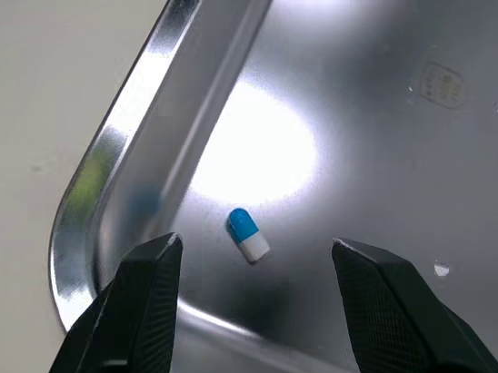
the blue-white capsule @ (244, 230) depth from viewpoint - 12.3 cm
